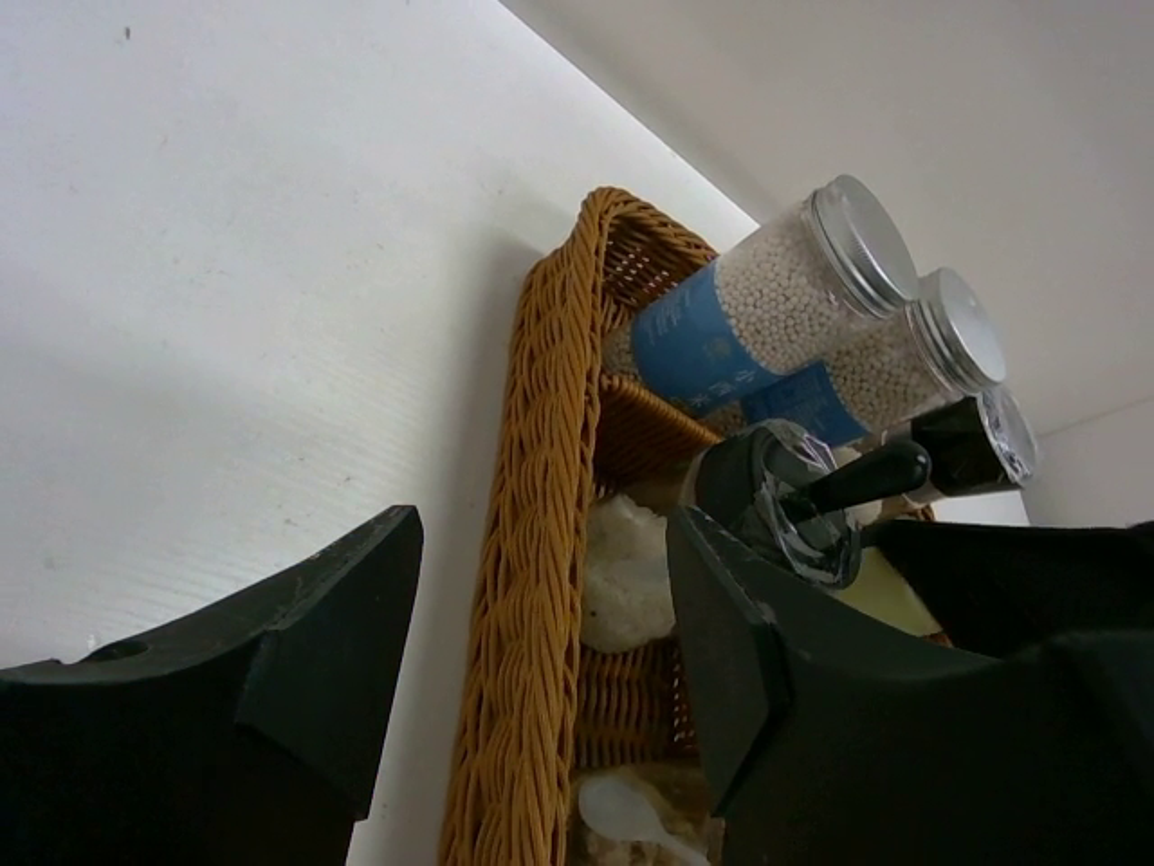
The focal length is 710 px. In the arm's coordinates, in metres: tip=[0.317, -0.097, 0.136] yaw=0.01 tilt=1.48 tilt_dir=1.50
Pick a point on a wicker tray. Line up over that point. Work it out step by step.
Wicker tray: at (550, 708)
Spot straight below the gripper: (308, 647)
Error right in the picture ~ 0.054 m
Error up in the picture ~ -0.022 m
Picture right, in the arm's axes = (cos(yaw), sin(yaw)) = (cos(0.01), sin(0.01)) = (1.000, 0.010)
Picture up, in the arm's axes = (-sin(yaw), cos(yaw)) = (-0.010, 1.000)
Move = error right * picture right + error up * picture up = 0.054 * (1.000, 0.010) + (-0.022) * (-0.010, 1.000) = (0.054, -0.021) m
New position = tip + move = (0.317, -0.097) + (0.054, -0.021) = (0.371, -0.118) m
Distance to move = sqrt(0.054**2 + (-0.021)**2) = 0.058 m
Lined up already (within 0.02 m)? 0.058 >= 0.02, so no
